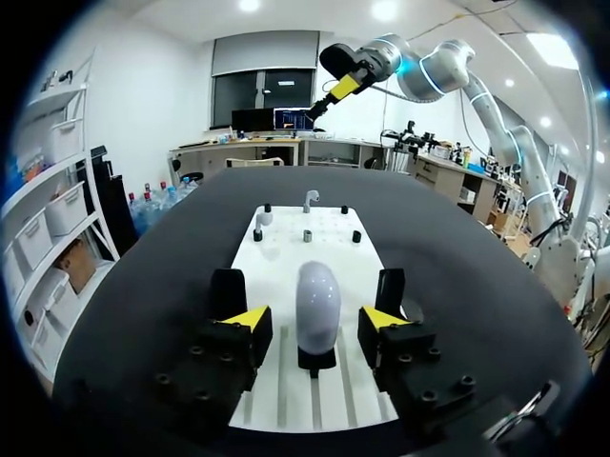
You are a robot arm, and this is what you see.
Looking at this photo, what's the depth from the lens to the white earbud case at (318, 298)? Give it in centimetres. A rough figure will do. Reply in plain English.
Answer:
Relative to the camera, the white earbud case at (318, 298) sits at a depth of 10 centimetres.
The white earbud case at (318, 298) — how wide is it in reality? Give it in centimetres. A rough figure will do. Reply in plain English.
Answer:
Measured across, the white earbud case at (318, 298) comes to 2 centimetres.
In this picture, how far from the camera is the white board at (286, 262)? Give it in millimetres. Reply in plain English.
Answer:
From the lens, the white board at (286, 262) is about 206 millimetres away.
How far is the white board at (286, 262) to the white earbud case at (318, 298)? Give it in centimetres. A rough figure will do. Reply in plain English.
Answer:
The direct distance between the white board at (286, 262) and the white earbud case at (318, 298) works out to 12 centimetres.
